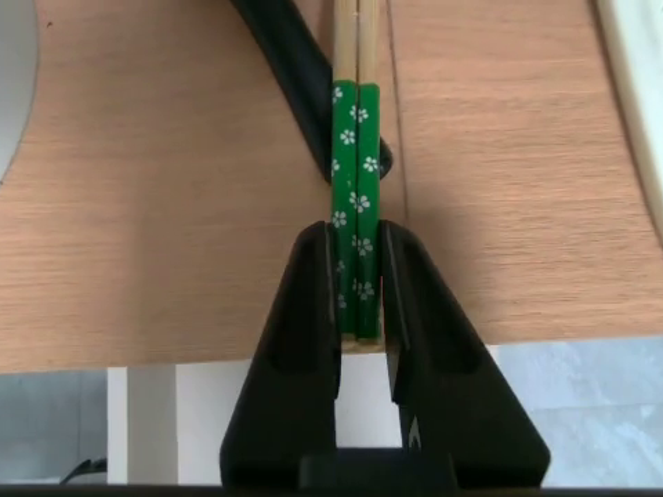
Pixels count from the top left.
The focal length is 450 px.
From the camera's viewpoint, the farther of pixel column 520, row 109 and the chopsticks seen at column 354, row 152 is pixel column 520, row 109.
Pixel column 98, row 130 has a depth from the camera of one hundred fifty-six millimetres.
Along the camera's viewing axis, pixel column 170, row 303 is one hundred forty-eight millimetres out.
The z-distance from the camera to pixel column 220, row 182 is one hundred fifty-four millimetres.
